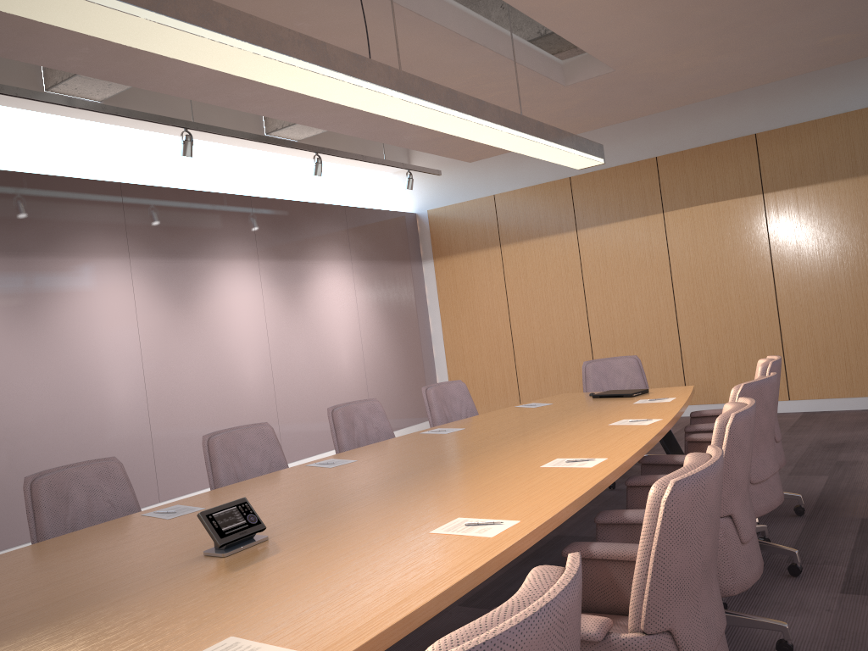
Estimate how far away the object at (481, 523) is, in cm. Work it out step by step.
Edges: (464, 524), (503, 522)
Physical size: about 12.2 cm
Size in the image = sqrt((503 - 464)^2 + (524 - 522)^2) = 39 px
Focal length: about 750 px
Distance = focal length * physical size / size in the image = 750 * 12.2 / 39 = 234.6 cm
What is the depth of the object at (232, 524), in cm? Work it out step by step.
Edges: (204, 555), (265, 535)
Physical size: about 20.7 cm
Size in the image = sqrt((265 - 204)^2 + (555 - 535)^2) = 64 px
Distance = focal length * physical size / size in the image = 750 * 20.7 / 64 = 242.6 cm
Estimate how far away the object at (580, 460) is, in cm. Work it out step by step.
Edges: (565, 460), (595, 460)
Physical size: about 12.1 cm
Size in the image = 595 - 565 = 30 px
Distance = focal length * physical size / size in the image = 750 * 12.1 / 30 = 302.5 cm
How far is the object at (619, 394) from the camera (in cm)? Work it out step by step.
Edges: (590, 394), (648, 393)
Physical size: about 40.7 cm
Size in the image = sqrt((648 - 590)^2 + (394 - 393)^2) = 58 px
Distance = focal length * physical size / size in the image = 750 * 40.7 / 58 = 526.3 cm
